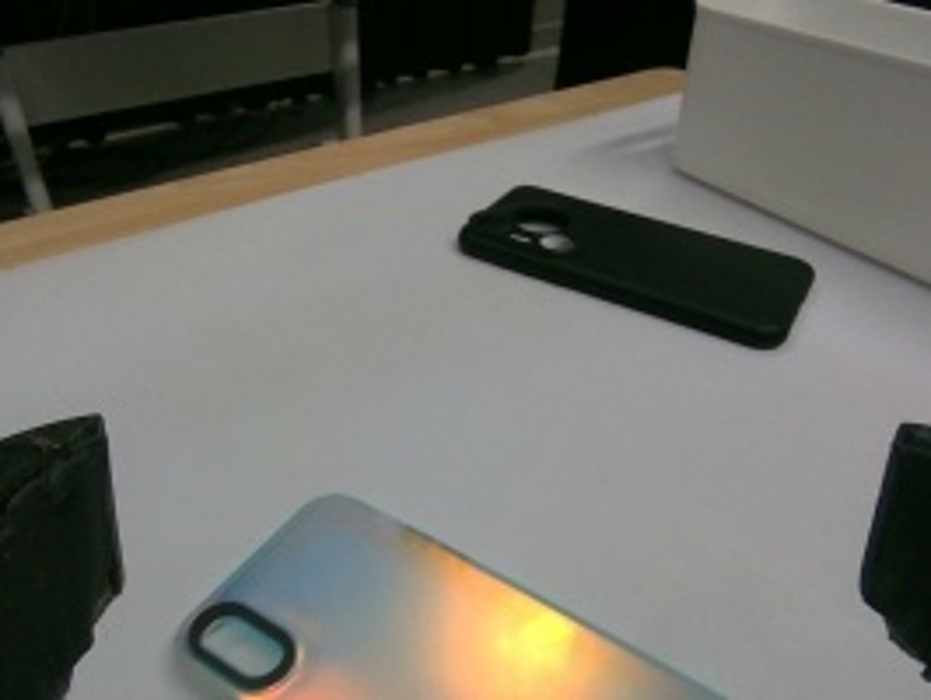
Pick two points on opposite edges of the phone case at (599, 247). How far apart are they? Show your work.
Physical size ≈ 15.6 cm
Edge pixels: (486, 211), (796, 310)
Apparent size = √((796 − 486)² + (310 − 211)²) = 325 px
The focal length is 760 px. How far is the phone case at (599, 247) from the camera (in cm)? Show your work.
Distance from the camera = focal length × physical size / apparent size = 760 × 15.6 / 325 = 36.5 cm
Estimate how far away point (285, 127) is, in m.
2.119
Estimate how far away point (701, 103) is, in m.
0.426
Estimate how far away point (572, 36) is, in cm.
150.0
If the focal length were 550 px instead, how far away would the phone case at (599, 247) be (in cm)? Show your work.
Distance from the camera = focal length × physical size / apparent size = 550 × 15.6 / 325 = 26.4 cm
